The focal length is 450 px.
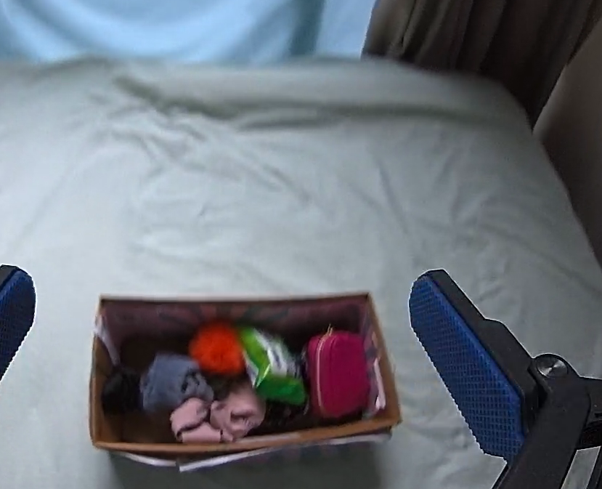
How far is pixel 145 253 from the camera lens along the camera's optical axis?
60.5 cm

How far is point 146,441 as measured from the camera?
468mm

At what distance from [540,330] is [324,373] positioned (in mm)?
384

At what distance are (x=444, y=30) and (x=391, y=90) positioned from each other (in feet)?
0.689

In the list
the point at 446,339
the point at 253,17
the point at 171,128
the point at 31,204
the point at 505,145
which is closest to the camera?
the point at 446,339

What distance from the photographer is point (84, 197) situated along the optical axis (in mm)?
629

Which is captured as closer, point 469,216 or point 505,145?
point 469,216

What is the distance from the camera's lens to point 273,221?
2.219 feet

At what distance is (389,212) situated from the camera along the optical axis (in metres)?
0.721

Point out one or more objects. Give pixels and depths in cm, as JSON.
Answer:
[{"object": "open brown cardboard box", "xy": [107, 397], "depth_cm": 41.7}, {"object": "pale green bed sheet", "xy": [78, 208], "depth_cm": 61.7}, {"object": "fluffy orange ball", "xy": [216, 347], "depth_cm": 48.8}, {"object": "green-and-white packet", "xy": [272, 365], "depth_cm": 46.7}, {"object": "crumpled pink cloth", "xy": [216, 418], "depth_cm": 44.9}, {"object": "folded grey cloth", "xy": [172, 378], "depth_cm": 45.3}]

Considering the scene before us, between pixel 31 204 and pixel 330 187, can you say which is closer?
pixel 31 204

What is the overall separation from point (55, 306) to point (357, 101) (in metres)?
0.627

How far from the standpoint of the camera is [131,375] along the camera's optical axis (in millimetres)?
452

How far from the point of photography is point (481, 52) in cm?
96.3

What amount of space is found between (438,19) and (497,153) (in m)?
0.301

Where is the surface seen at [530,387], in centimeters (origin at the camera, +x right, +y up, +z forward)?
(4.7, -3.1, 8.0)

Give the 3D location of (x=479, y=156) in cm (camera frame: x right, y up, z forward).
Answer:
(35.6, 15.5, 82.2)

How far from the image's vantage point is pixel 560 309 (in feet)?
2.169
